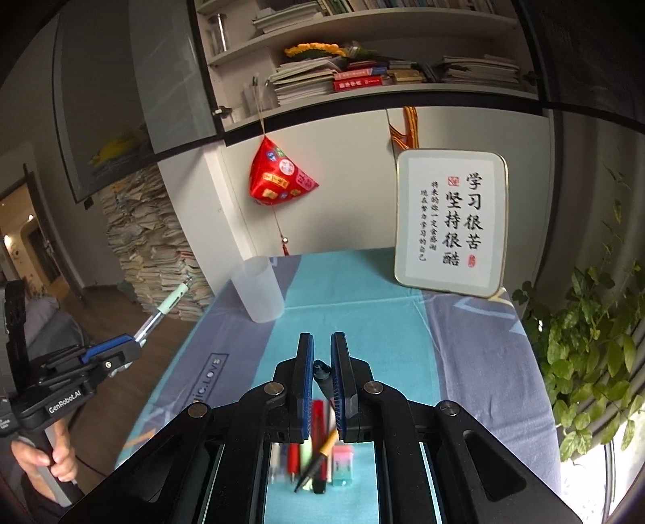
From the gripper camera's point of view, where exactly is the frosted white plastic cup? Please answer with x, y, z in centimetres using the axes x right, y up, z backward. -10.3, -0.6, -37.7
